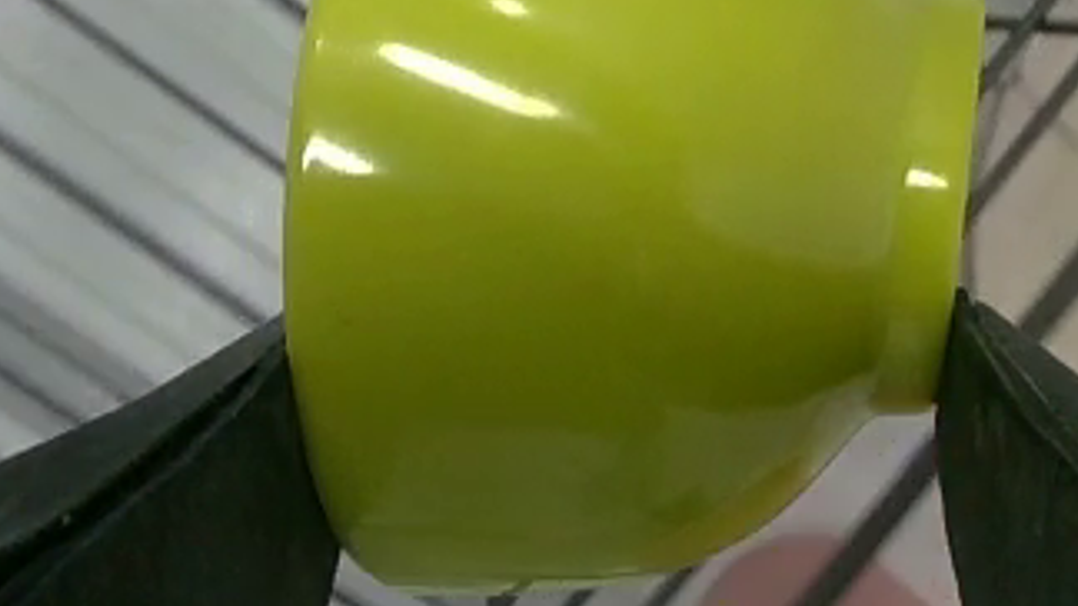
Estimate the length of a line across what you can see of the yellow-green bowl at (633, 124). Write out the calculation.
True size ≈ 6.3 cm
Edges: (294, 123), (963, 193)
Size in the image = sqrt((963 - 294)^2 + (193 - 123)^2) = 673 px
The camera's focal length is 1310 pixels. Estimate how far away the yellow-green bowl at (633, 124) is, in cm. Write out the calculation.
Depth = focal length * true size / size in the image = 1310 * 6.3 / 673 = 12.3 cm
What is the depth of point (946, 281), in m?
0.131
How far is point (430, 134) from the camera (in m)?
0.112
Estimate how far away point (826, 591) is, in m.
0.219
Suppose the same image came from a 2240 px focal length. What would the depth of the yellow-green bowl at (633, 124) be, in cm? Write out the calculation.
Depth = focal length * true size / size in the image = 2240 * 6.3 / 673 = 21.0 cm
